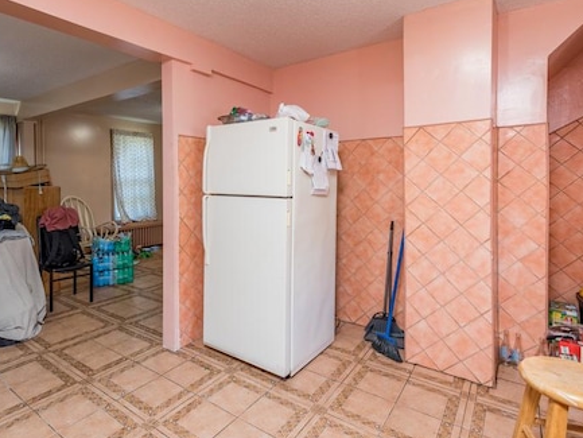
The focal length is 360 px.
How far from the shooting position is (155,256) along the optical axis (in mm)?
5917

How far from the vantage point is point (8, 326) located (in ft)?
8.58

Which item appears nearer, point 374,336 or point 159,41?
point 159,41

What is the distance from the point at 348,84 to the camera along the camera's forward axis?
3.21m

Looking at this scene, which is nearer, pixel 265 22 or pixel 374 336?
pixel 265 22

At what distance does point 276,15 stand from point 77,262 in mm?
3092

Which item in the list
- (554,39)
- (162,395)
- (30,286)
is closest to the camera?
(162,395)

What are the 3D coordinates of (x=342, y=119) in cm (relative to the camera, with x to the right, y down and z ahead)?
(43, -90, 328)

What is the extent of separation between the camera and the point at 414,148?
259 centimetres

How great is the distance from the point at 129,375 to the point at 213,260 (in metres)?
0.94

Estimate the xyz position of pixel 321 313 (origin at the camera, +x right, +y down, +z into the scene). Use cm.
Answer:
(19, 69, 275)

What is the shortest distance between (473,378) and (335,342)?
0.93m

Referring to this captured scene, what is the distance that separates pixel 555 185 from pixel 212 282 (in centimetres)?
286

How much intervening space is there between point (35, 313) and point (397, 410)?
2.87 metres

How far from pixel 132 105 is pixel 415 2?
4.03 meters

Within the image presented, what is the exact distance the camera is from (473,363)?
2.50 metres

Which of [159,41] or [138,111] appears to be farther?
[138,111]

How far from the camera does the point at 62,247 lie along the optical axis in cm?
344

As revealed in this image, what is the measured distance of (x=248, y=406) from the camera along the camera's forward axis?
2.09 meters

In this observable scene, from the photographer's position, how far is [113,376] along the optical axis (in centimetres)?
228

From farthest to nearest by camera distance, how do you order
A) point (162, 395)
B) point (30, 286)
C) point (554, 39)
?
1. point (30, 286)
2. point (554, 39)
3. point (162, 395)

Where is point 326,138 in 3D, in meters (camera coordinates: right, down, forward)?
(0.23, -0.59, 2.64)

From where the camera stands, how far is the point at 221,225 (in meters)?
2.56
